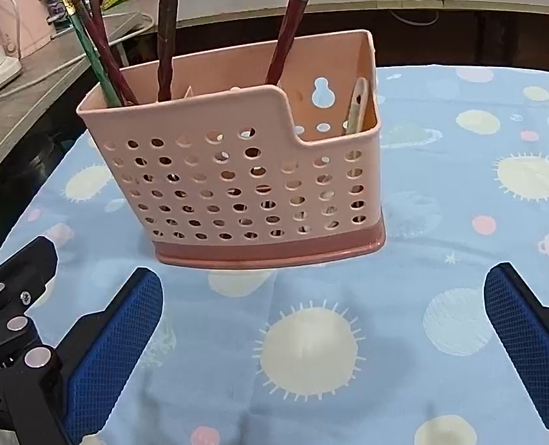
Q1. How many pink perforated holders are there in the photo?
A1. Just one

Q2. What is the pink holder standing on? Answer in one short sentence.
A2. It is standing on a light blue patterned tablecloth.

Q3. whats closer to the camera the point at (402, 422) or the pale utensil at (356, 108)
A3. the point at (402, 422)

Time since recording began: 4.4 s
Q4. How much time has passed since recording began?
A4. 4.4 seconds

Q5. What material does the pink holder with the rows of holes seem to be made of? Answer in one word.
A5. Plastic

